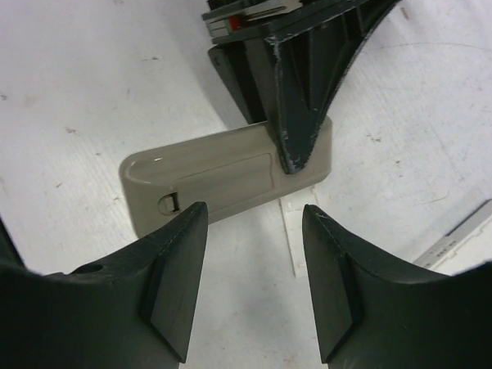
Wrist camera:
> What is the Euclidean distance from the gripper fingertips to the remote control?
The gap is 31 millimetres.
